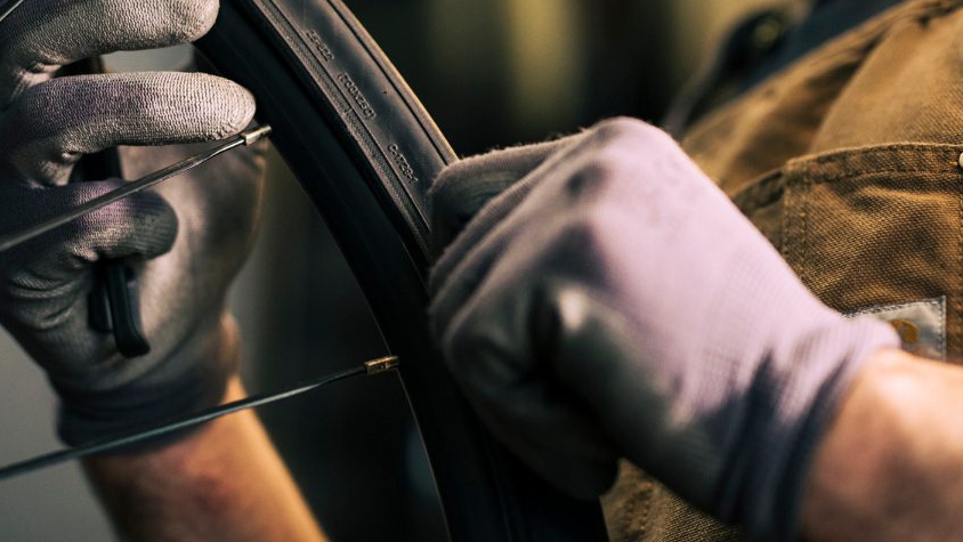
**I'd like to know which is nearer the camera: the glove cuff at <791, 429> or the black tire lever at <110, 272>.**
The glove cuff.

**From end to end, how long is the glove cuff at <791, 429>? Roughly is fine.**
Roughly 7 centimetres.

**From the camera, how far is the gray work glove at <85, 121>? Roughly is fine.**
Roughly 58 centimetres.

